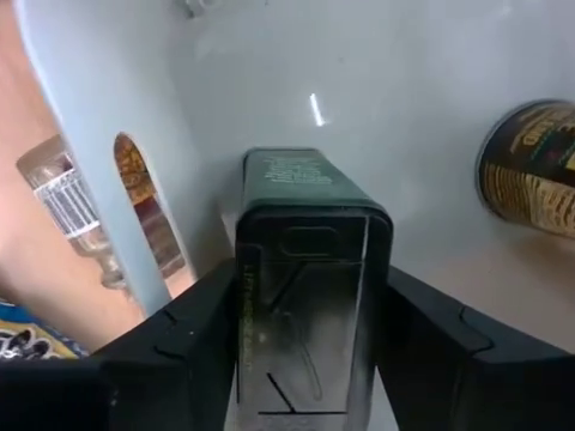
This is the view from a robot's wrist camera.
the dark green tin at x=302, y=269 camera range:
7.9 cm
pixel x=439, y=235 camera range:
16.9 cm
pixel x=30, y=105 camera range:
14.3 cm
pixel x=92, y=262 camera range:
16.3 cm
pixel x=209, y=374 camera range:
7.0 cm
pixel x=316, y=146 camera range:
15.4 cm
